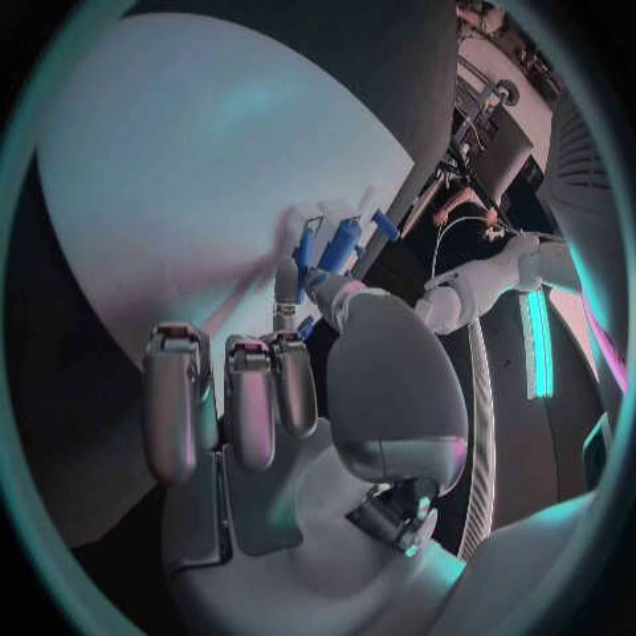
[request] How big is the depth gap between the spot at pixel x=339, y=231 and the spot at pixel x=268, y=186? Answer in cm. Format: JSON
[reply] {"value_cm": 5.4}
[request] Need depth of the spot at pixel x=157, y=302 from the camera. Answer in cm. Format: JSON
[reply] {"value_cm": 6.4}
[request] Which one is closer up, the spot at pixel x=235, y=182 or the spot at pixel x=411, y=155? Format: JSON
[reply] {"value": "spot at pixel x=235, y=182"}
